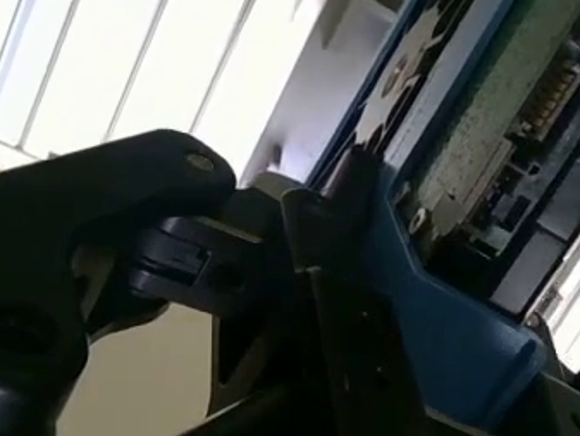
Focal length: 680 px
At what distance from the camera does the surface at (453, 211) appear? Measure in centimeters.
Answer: Maybe 11.9 cm.
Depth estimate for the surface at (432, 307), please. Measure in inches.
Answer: Maybe 4.4 in.
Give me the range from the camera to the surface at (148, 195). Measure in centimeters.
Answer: Around 10.2 cm.
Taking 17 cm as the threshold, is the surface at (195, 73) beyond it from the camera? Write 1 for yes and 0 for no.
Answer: 1
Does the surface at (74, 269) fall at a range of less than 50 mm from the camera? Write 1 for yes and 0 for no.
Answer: 0
